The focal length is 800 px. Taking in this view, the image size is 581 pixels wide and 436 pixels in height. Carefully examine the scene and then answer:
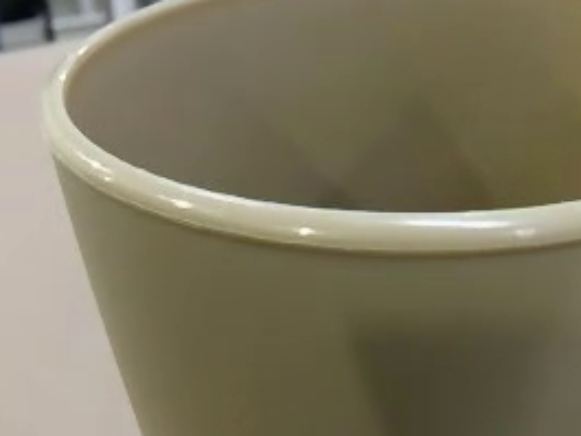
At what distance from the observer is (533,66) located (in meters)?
0.11

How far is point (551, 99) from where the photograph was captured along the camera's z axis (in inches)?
4.44

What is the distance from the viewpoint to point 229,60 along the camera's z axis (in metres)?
0.11

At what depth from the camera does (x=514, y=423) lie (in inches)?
2.47

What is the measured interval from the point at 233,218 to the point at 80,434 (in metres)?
0.23

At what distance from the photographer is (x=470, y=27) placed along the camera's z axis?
115 mm

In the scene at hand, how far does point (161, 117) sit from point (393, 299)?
5.9 centimetres

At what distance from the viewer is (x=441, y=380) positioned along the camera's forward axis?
2.36 inches

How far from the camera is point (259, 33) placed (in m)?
0.11

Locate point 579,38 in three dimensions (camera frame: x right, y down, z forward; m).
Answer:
(0.041, -0.026, 0.107)

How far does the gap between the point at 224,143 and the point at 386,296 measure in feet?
0.21

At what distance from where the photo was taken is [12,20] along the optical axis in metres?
2.74

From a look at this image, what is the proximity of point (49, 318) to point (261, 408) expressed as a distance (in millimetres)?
275

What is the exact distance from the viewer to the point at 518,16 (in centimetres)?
11.2

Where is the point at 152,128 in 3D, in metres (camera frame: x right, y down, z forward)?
(-0.018, -0.012, 0.105)

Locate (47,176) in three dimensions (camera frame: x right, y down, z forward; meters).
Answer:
(-0.136, -0.023, 0.433)
